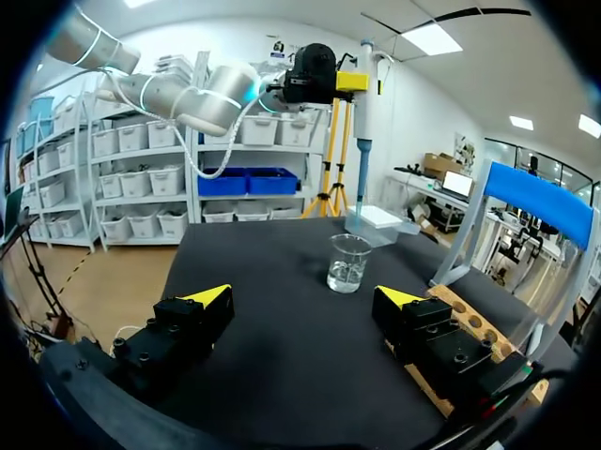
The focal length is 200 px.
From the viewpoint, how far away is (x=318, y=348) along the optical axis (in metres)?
0.20

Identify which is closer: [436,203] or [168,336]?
[168,336]

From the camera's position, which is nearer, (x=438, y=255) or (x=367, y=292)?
(x=367, y=292)

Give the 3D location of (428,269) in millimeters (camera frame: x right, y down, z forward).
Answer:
(283, 116, 377)

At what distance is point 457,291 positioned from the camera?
0.979 ft

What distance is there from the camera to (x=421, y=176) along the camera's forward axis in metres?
1.95

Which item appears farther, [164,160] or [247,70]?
[164,160]

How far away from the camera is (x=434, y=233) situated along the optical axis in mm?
1965

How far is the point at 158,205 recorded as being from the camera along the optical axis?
1647 mm

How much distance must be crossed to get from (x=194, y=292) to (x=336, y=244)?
0.800ft

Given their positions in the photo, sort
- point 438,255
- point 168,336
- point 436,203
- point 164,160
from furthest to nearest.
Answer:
1. point 436,203
2. point 164,160
3. point 438,255
4. point 168,336

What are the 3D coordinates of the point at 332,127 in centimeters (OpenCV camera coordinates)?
(24.1, -77.1, 154.7)

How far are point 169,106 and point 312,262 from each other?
0.45m

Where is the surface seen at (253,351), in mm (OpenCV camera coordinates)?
(-61, 157, 191)

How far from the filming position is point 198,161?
1.53 meters

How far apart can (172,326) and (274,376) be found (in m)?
0.17

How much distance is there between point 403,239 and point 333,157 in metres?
1.94

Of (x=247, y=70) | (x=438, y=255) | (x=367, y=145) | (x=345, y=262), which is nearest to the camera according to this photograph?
(x=367, y=145)

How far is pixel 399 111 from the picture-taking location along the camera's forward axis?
238.5 centimetres

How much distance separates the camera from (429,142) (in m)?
2.77

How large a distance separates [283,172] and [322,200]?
558 mm

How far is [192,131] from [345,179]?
1.87 meters

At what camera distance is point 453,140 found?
2961 millimetres
